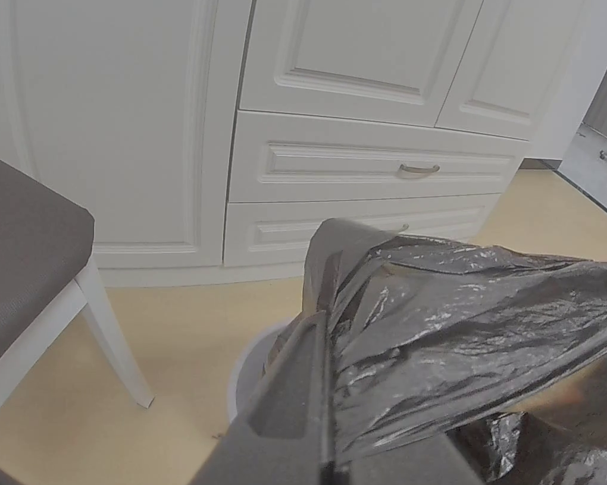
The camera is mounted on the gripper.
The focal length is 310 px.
Query: Between the surface at <290, 50> and the surface at <227, 226>, what's closest to the camera?
Result: surface at <290, 50>
Query: Less than 100 centimetres from the camera: is that where the surface at <187, 279> is? Answer yes or no.
Result: Yes.
Query: The surface at <334, 2> or the surface at <494, 91>: which one is farther away from the camera?
Result: surface at <494, 91>
Query: Would you say the surface at <421, 134> sits under 30 centimetres away from the camera? Answer yes or no.
Result: No.
Query: i need the depth for the surface at <213, 376>
Use cm. Leave out the unit.
Result: 60.1
